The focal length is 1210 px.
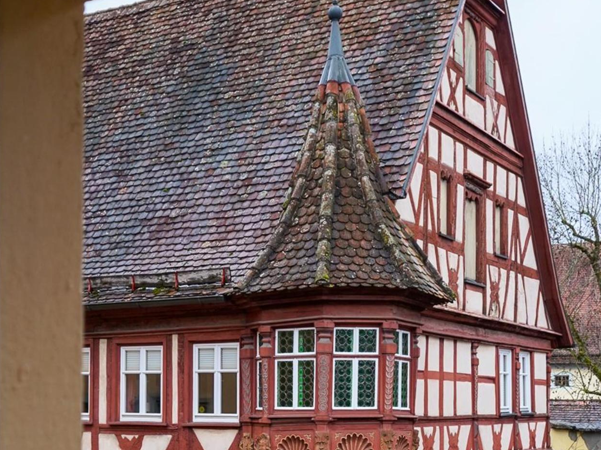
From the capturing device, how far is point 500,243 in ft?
60.5

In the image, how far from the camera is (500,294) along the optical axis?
18.3 metres

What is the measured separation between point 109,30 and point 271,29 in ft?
12.3

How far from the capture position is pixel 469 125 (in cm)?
1716

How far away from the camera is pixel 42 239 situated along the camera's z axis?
1712 millimetres

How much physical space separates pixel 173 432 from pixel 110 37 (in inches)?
315

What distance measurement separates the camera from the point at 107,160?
1798 cm

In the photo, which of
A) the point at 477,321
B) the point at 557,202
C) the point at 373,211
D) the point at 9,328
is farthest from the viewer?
the point at 557,202

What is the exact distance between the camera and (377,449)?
545 inches

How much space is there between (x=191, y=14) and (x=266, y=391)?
7836 mm

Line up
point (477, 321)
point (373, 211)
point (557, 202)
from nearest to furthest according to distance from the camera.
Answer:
point (373, 211)
point (477, 321)
point (557, 202)

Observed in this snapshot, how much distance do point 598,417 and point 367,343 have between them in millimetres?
23917

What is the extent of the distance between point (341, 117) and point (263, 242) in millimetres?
1914

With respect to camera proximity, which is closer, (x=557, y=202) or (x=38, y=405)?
(x=38, y=405)

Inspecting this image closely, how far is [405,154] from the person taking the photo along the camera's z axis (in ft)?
49.9

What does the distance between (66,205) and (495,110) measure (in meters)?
17.0

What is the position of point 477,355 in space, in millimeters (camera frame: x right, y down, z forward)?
(2536, 1881, 17373)

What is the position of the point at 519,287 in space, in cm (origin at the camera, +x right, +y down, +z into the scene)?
(344, 99, 1910)

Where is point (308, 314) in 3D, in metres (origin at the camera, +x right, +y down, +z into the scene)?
(0.09, 1.04, 13.96)

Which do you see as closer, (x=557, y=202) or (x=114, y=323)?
(x=114, y=323)

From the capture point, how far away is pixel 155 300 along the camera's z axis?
1500 cm

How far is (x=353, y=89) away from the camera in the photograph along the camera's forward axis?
1550 cm

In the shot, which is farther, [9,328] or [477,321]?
[477,321]
